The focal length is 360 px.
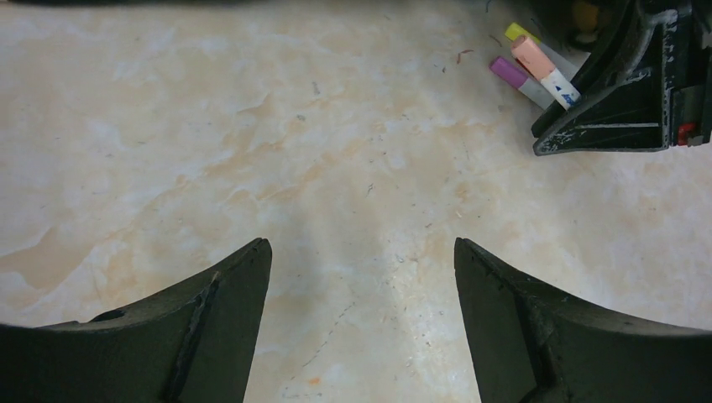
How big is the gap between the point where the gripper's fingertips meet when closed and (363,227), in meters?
0.096

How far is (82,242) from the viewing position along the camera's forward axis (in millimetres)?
200

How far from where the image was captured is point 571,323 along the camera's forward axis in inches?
2.63

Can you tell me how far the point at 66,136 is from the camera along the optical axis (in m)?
0.210

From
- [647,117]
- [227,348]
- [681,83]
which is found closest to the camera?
[227,348]

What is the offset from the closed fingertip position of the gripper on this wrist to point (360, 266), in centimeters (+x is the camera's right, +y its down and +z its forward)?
(-0.1, 2.3, 9.0)

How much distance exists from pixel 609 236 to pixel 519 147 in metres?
0.108

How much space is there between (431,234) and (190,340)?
197 millimetres

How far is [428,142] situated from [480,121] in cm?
5.2

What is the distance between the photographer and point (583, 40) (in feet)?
1.040

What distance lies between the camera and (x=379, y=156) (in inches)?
10.24

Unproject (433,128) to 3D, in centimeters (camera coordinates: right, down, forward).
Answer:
(5.5, -5.6, 27.7)

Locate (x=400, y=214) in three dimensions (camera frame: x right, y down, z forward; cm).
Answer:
(2.7, 0.9, 25.5)

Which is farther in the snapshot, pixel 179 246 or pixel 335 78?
pixel 335 78

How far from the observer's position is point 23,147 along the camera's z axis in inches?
7.98

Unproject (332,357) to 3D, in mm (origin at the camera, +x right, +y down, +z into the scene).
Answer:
(-18, 95, 222)

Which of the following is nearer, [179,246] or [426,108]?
[179,246]

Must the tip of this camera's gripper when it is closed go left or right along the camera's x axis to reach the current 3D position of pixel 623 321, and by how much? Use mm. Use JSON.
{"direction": "right", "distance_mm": 51}

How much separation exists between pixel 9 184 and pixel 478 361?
0.828 ft

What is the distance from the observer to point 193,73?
23.8cm

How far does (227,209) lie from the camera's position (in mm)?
225

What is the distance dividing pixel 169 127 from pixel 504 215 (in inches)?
9.54

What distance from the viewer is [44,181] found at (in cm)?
20.2

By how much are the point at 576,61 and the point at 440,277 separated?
0.816ft

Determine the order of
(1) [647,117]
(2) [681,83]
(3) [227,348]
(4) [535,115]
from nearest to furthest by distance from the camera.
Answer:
(3) [227,348] < (2) [681,83] < (1) [647,117] < (4) [535,115]

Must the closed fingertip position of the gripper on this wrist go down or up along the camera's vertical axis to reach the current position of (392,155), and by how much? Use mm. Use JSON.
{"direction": "up", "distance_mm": 52}
